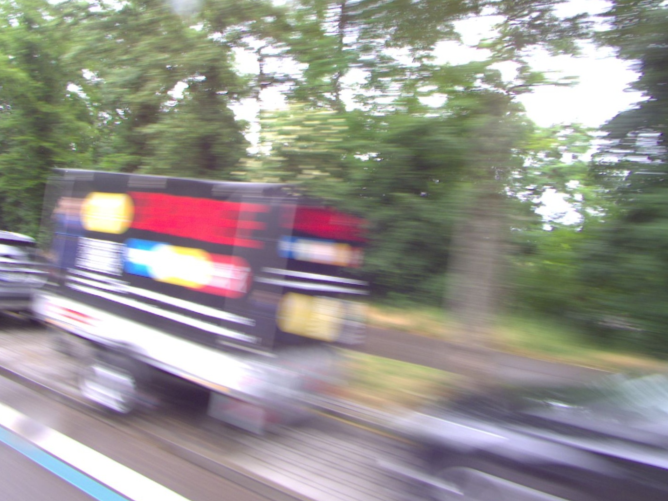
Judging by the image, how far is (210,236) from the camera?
12.2 ft

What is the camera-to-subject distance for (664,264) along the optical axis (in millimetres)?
8671

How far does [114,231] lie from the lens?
447 centimetres

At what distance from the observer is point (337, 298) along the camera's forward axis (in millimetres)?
4524

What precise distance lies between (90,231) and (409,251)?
9086mm

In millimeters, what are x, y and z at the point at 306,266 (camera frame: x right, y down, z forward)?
(-239, 136, 3955)

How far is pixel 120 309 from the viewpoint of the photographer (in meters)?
4.22

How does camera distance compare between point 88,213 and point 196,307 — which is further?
point 88,213

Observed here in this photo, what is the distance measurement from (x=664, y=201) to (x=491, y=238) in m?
5.42

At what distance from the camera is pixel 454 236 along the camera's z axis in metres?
11.7

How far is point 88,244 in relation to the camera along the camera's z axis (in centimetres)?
464

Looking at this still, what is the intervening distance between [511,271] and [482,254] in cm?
588

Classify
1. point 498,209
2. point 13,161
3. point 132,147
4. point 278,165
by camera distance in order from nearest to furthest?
1. point 498,209
2. point 278,165
3. point 132,147
4. point 13,161

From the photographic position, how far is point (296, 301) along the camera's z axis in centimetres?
385

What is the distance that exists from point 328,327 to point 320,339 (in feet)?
0.46

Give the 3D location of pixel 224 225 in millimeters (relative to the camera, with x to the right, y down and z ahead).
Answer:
(-896, -192, 3710)

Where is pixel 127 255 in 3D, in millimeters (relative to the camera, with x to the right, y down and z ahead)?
(-2001, 46, 4329)

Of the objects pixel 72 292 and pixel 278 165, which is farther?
pixel 278 165

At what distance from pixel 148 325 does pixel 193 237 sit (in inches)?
36.4

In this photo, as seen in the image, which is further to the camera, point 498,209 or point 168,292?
point 498,209

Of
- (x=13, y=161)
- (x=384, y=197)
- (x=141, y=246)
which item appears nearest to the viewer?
(x=141, y=246)

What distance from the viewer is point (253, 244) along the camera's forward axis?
3.52 meters

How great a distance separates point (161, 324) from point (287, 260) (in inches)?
49.8
